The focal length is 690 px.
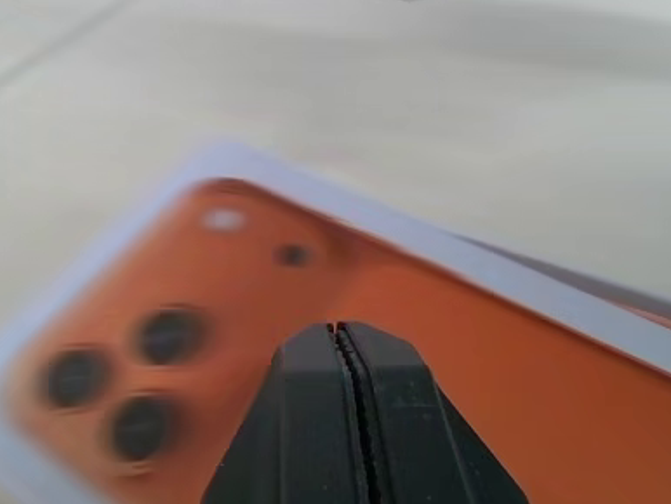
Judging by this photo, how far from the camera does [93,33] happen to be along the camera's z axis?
323 millimetres

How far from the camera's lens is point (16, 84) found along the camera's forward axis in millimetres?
282

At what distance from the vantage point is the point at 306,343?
86 millimetres

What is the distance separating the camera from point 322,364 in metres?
0.078

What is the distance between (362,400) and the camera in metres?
0.072

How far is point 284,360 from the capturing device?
80 millimetres

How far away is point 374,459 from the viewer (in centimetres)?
6.6

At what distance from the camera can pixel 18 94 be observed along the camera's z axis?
27.6cm
